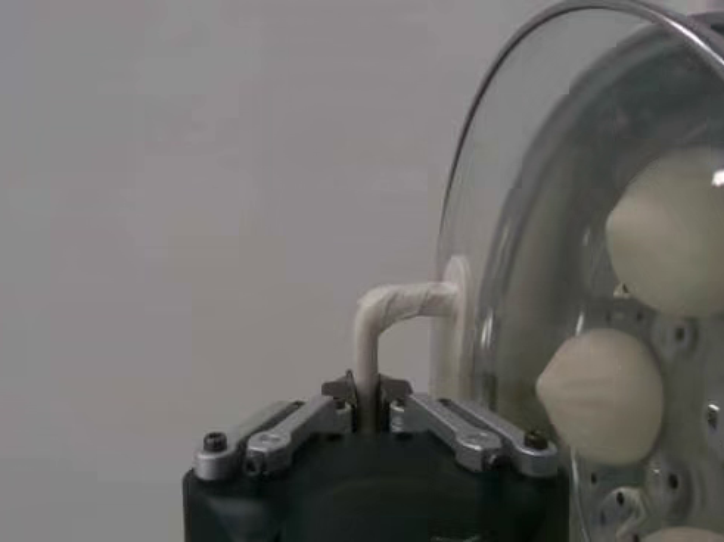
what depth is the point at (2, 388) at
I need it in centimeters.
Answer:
That's 49.5 cm.
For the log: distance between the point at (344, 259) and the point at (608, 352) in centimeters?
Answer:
31.5 cm
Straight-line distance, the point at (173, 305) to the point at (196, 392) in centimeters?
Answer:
Roughly 9.8 cm.
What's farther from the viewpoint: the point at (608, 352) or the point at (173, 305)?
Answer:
Probably the point at (173, 305).
